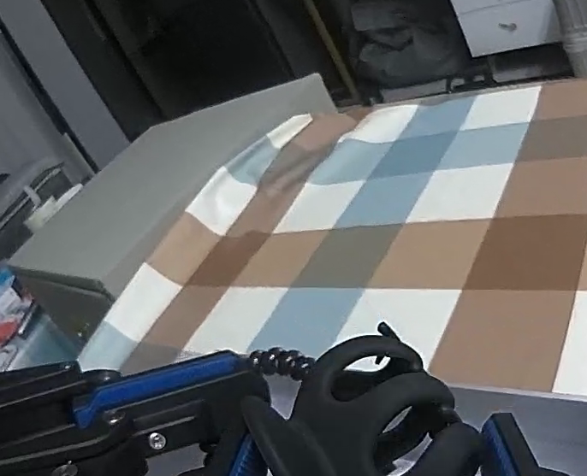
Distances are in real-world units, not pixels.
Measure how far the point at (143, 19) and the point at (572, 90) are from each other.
The distance of the point at (143, 19) from the point at (572, 90) is about 231 centimeters.
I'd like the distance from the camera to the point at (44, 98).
The z-distance from the camera to the point at (44, 98) is 293 centimeters.
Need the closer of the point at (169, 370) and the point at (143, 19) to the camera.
In the comparison between the point at (169, 370) and the point at (143, 19), the closer to the camera is the point at (169, 370).
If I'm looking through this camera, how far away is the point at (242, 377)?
The point at (242, 377) appears at a camera distance of 16 centimeters.
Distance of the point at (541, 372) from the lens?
The point at (541, 372) has a depth from the camera of 20 centimeters.
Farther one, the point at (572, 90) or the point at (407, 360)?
Comparing the point at (572, 90) with the point at (407, 360), the object at greater depth is the point at (572, 90).
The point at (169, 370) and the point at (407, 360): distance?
The distance of the point at (169, 370) from the point at (407, 360) is about 8 centimeters.
